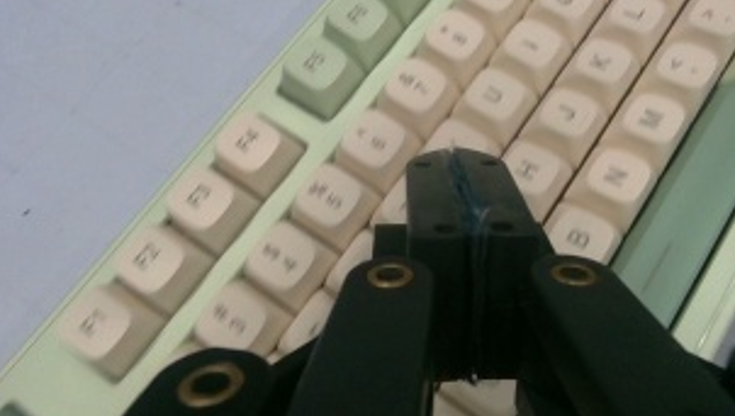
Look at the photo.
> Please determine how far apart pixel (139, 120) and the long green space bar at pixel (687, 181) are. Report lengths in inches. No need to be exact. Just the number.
7
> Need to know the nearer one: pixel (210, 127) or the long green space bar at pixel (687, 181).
long green space bar at pixel (687, 181)
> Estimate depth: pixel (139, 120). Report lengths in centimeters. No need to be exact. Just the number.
21
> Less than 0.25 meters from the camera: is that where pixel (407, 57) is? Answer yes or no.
Yes.
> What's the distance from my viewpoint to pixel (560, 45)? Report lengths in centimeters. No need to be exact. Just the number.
14
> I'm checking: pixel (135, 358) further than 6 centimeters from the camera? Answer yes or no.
Yes.
